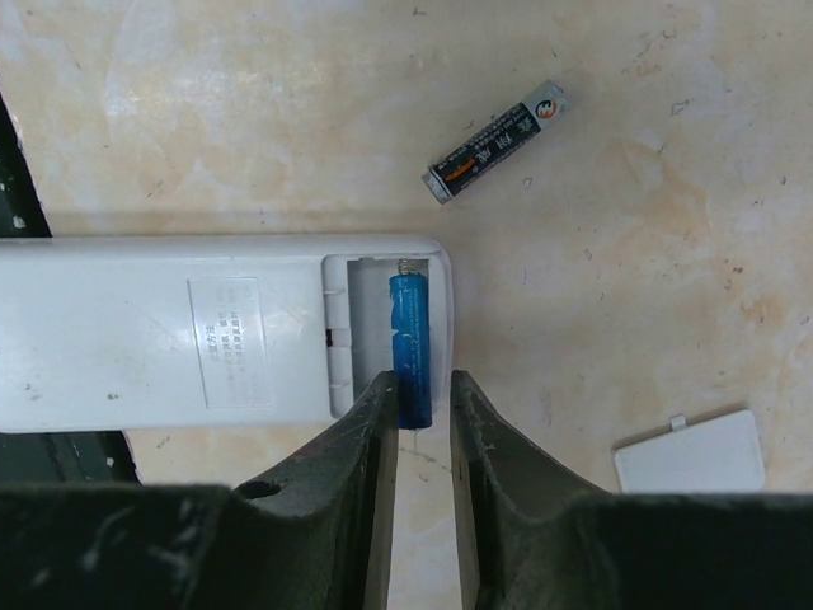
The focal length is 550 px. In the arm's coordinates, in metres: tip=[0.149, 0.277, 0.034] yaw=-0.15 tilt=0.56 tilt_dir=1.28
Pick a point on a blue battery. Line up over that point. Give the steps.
Blue battery: at (410, 346)
Going straight down, the gripper lands at: (424, 381)
Gap right in the image ≈ -0.004 m
Gap up in the image ≈ 0.011 m
Image right, in the arm's axes = (cos(yaw), sin(yaw)) = (cos(-0.15), sin(-0.15)) = (0.989, -0.149)
Image up, in the arm's axes = (-sin(yaw), cos(yaw)) = (0.149, 0.989)
Move = gap right · image right + gap up · image up = -0.004 · (0.989, -0.149) + 0.011 · (0.149, 0.989) = (-0.002, 0.011) m
Goal = tip + move = (0.149, 0.277) + (-0.002, 0.011) = (0.147, 0.288) m
Length of the move = √((-0.002)² + 0.011²) = 0.011 m
Lined up before moving (within 0.02 m)? 0.011 < 0.02, so yes
